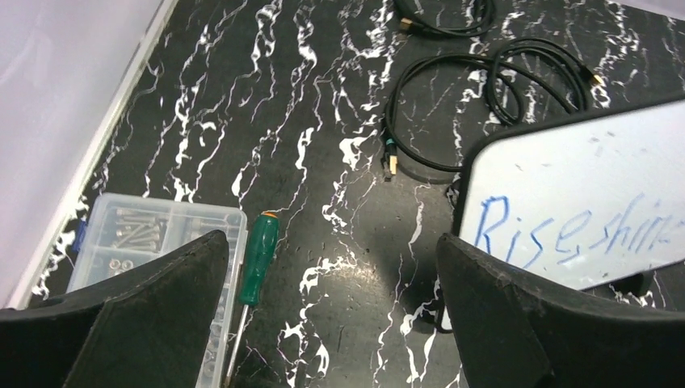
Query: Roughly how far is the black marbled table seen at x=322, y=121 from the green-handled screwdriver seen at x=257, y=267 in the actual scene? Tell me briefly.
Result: Approximately 180 millimetres.
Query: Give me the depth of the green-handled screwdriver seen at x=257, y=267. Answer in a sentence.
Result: It's about 329 millimetres away.
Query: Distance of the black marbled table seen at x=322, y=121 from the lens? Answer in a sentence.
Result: The camera is 404 millimetres from the black marbled table seen at x=322, y=121.
